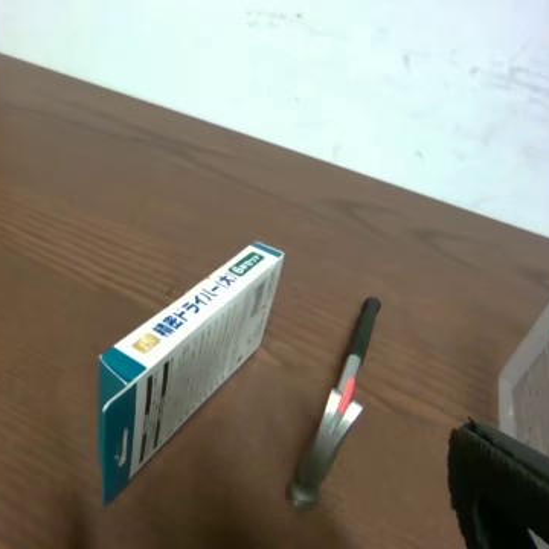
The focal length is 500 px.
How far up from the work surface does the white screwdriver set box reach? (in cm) approx. 7.9 cm
